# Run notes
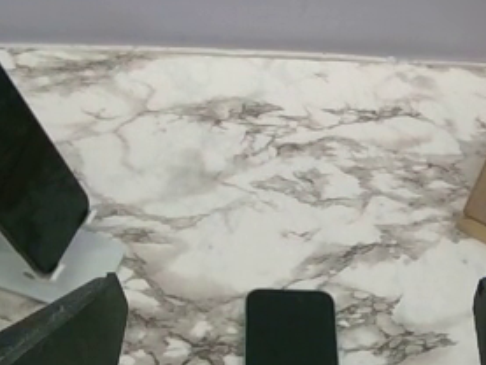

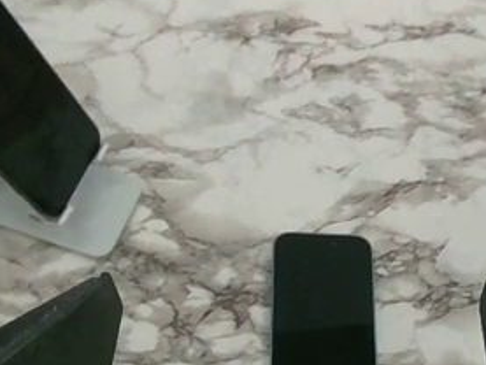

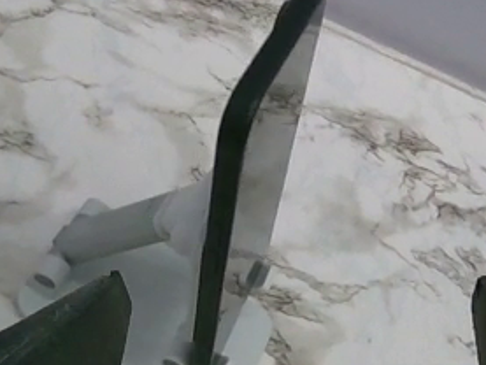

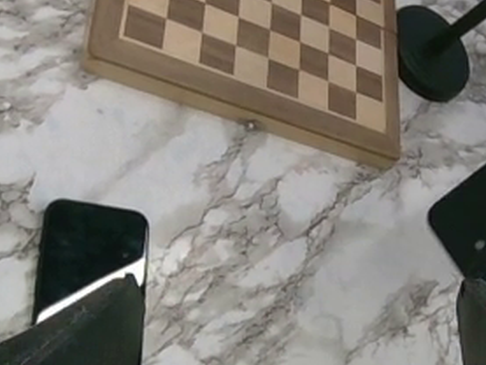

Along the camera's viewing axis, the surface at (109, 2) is 53.9 centimetres out.
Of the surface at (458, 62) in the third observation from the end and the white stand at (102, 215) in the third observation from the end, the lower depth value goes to the white stand at (102, 215) in the third observation from the end.
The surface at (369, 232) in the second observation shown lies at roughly 50.0 centimetres from the camera.
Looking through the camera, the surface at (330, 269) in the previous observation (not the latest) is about 39.1 centimetres away.
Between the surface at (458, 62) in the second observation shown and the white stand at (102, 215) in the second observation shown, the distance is 32.6 centimetres.
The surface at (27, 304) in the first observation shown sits 52.5 centimetres from the camera.
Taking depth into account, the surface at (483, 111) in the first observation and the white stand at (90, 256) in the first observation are 42.5 centimetres apart.
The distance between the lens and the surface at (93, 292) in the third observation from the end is 14.1 centimetres.
